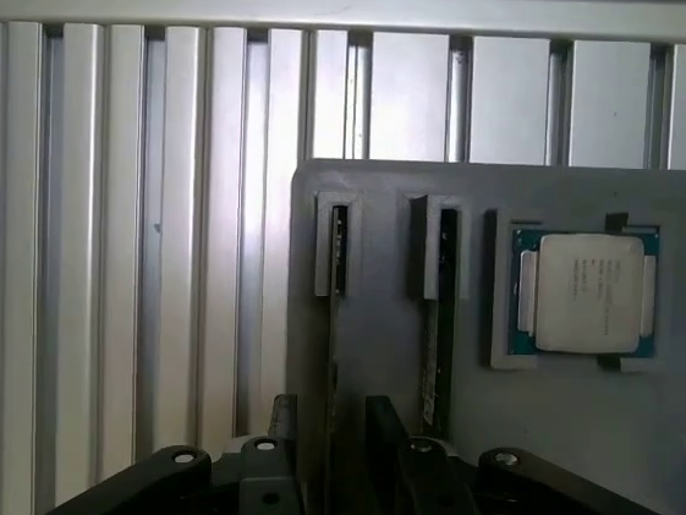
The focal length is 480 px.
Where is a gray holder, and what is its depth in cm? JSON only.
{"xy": [638, 453], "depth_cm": 18.4}
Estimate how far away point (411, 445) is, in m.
0.109
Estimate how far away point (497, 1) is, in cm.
18.8
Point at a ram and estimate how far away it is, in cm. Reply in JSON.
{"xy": [334, 343], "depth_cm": 18.0}
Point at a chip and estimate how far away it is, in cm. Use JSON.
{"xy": [586, 286], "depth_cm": 16.8}
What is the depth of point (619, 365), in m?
0.174
